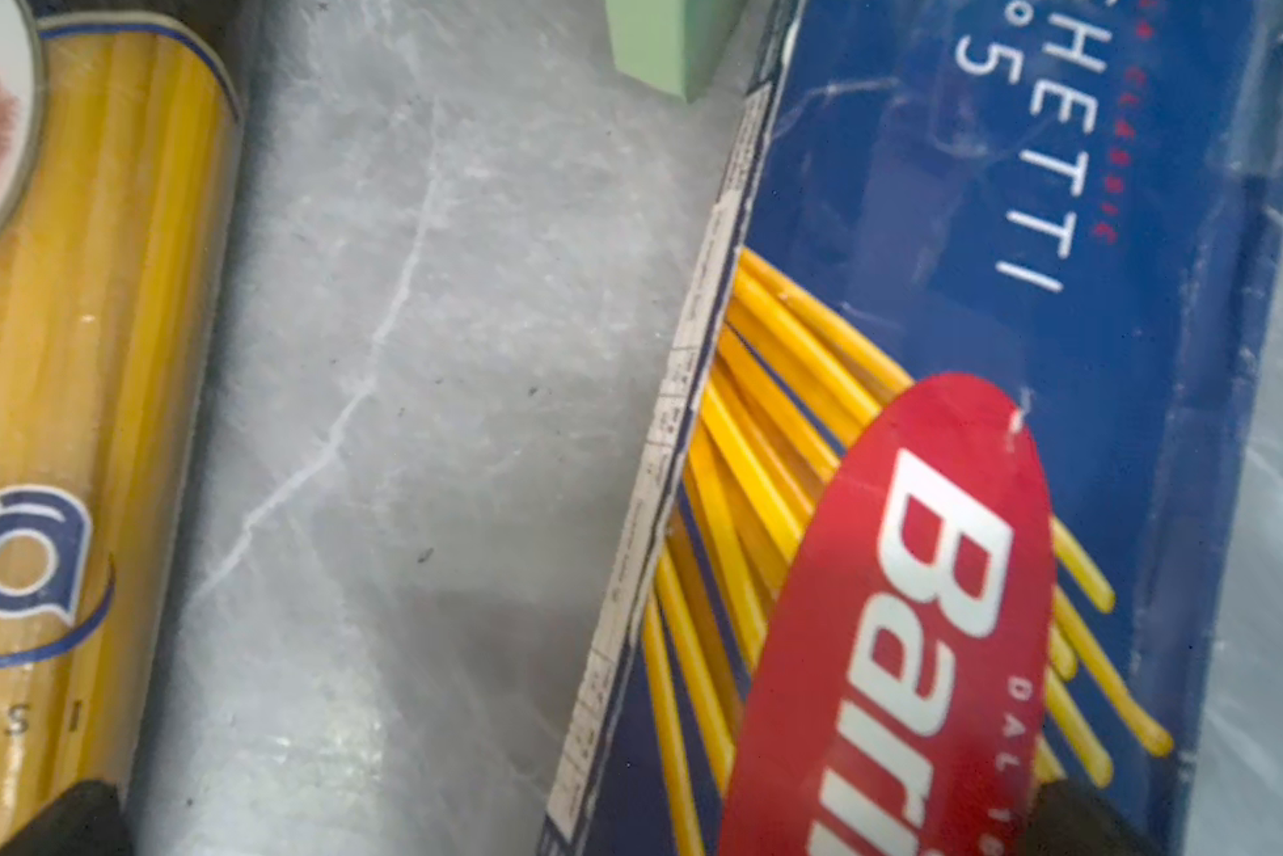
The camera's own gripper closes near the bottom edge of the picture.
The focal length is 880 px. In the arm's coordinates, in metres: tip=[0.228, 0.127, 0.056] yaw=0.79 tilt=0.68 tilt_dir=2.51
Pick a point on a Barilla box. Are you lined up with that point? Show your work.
Barilla box: pixel (927, 519)
Going straight down, the gripper lands at: (589, 790)
Error right in the image ≈ 0.040 m
Error up in the image ≈ 0.030 m
Image right, in the arm's axes = (cos(yaw), sin(yaw)) = (cos(0.79), sin(0.79)) = (0.704, 0.710)
Image up, in the arm's axes = (-sin(yaw), cos(yaw)) = (-0.710, 0.704)
Move = error right × image right + error up × image up = 0.040 × (0.704, 0.710) + 0.030 × (-0.710, 0.704) = (0.007, 0.050) m
Goal = tip + move = (0.228, 0.127) + (0.007, 0.050) = (0.235, 0.177) m
Distance to move = √(0.007² + 0.050²) = 0.050 m
Lined up (within 0.02 m)? 0.050 ≥ 0.02, so no
